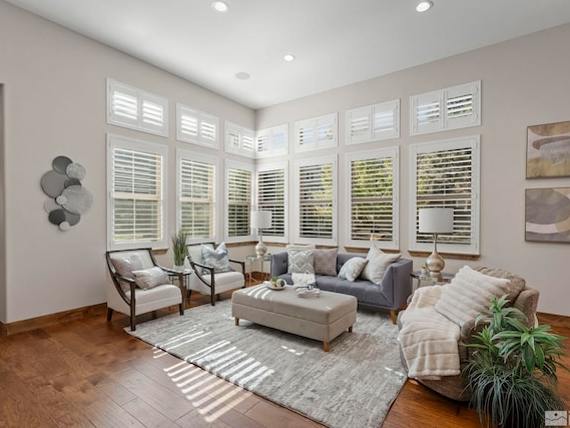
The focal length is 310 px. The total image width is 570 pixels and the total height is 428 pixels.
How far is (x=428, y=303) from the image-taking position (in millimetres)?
3017

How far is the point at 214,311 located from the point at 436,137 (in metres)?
4.24

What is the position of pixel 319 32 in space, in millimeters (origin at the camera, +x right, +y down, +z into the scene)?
(446, -2375, 4031)

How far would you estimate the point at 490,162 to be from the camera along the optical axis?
4.34m

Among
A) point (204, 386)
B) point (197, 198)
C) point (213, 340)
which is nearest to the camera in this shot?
point (204, 386)

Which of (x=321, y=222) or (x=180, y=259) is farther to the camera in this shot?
(x=321, y=222)

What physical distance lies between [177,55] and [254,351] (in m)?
4.29

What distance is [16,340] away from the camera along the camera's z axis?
3.38m

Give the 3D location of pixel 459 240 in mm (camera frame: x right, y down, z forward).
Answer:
(2562, 383, 4519)

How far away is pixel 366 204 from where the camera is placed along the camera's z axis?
540cm

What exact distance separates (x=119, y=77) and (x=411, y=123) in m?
4.54

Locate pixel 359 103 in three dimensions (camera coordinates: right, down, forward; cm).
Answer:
(133, -197, 551)

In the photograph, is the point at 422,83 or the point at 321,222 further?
the point at 321,222

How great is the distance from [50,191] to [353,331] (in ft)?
13.5

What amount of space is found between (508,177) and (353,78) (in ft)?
9.49

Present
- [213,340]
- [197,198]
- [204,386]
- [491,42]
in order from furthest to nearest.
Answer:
[197,198] > [491,42] > [213,340] > [204,386]

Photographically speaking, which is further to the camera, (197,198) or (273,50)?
(197,198)

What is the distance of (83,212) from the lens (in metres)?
4.18

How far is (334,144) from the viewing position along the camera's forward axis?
577 cm

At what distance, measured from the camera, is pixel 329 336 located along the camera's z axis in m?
3.08

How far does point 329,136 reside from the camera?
19.2 feet

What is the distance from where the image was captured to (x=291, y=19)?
148 inches

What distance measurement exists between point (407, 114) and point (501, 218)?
209cm
